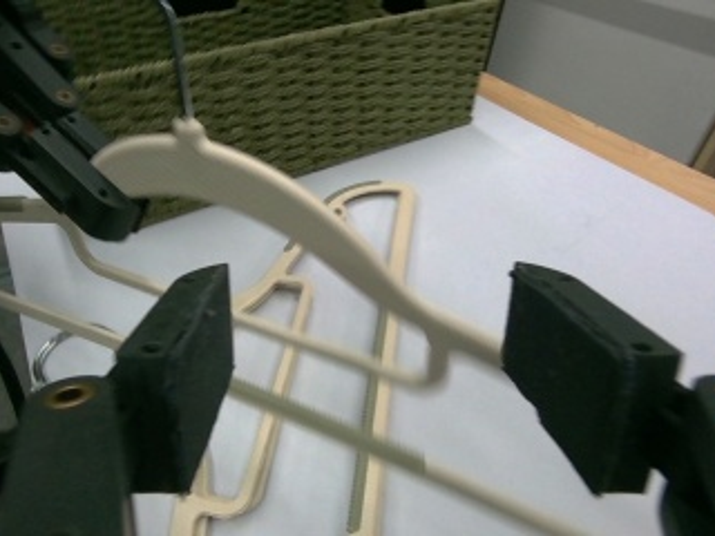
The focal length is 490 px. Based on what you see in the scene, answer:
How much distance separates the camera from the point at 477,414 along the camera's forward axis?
0.267 meters

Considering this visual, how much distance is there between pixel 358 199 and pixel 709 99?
1.284 meters

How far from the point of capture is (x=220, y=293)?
0.092 meters

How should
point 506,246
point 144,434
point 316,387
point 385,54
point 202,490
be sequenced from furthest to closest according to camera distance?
point 385,54
point 506,246
point 316,387
point 202,490
point 144,434

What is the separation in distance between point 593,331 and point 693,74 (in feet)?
4.976

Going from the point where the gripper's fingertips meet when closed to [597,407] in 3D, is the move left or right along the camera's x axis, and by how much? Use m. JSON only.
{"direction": "right", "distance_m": 0.035}

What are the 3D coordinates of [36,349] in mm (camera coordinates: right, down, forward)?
(-197, 50, 286)

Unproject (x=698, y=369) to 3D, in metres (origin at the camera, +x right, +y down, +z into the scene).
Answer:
(0.199, 0.060, 0.295)

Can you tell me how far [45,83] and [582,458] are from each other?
0.632 ft

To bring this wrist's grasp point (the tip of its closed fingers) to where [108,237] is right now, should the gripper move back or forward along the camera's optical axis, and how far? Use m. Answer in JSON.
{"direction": "forward", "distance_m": 0.049}

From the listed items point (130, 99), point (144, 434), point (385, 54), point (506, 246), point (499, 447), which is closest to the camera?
point (144, 434)

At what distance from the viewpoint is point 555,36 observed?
1447mm

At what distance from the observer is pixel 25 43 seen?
0.164 meters

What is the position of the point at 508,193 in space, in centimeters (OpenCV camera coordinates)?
(12.8, -6.4, 42.3)

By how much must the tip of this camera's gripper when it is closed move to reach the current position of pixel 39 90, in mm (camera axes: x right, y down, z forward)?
(-112, -68, 48)

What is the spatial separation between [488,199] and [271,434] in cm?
26.7

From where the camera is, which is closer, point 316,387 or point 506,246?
point 316,387

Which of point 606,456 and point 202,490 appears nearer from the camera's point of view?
point 606,456

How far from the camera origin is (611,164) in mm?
463

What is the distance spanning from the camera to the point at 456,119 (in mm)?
499

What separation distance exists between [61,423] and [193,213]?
0.353 metres

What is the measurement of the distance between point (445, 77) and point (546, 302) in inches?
16.27

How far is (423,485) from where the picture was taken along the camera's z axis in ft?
0.779

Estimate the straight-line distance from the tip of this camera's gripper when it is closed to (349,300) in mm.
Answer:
213

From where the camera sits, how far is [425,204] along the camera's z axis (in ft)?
1.343

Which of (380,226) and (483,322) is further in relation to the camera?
(380,226)

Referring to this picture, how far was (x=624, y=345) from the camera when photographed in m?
0.073
